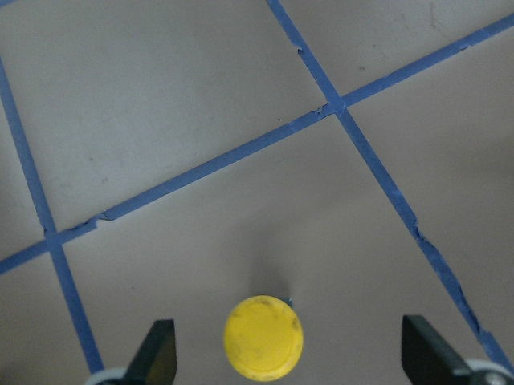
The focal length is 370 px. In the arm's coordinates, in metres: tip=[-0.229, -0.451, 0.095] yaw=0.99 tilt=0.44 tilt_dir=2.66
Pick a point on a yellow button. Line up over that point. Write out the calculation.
Yellow button: at (263, 338)
Spot straight below the gripper: (286, 327)
Gap right in the picture ≈ -0.011 m
Gap up in the picture ≈ -0.005 m
Picture right, in the arm's axes = (cos(yaw), sin(yaw)) = (cos(0.99), sin(0.99)) = (0.549, 0.836)
Picture up, in the arm's axes = (-sin(yaw), cos(yaw)) = (-0.836, 0.549)
Move = gap right × picture right + gap up × picture up = -0.011 × (0.549, 0.836) + (-0.005) × (-0.836, 0.549) = (-0.002, -0.012) m
New position = tip + move = (-0.229, -0.451) + (-0.002, -0.012) = (-0.231, -0.463) m
Length of the move = √((-0.002)² + (-0.012)²) = 0.012 m
Lined up already (within 0.02 m)? 0.012 < 0.02, so yes
